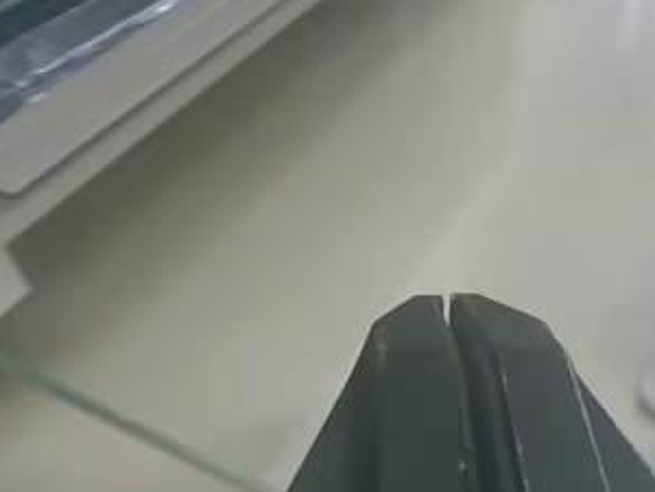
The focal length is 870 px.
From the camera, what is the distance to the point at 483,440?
6.7 centimetres

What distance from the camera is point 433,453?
0.065 m

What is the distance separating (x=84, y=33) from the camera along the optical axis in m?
0.181

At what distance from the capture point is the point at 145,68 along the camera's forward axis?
170mm

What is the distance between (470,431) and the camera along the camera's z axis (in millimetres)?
68

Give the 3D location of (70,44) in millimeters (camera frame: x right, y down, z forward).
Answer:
(-51, -40, 178)

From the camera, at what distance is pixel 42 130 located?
6.15 inches

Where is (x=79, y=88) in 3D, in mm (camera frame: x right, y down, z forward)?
(-45, -29, 163)

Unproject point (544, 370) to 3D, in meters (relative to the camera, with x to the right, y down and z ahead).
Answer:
(0.019, 0.011, 0.075)

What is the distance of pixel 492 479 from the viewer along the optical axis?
64 mm

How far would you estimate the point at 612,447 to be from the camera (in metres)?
0.069

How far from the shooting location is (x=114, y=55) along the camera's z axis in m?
0.170
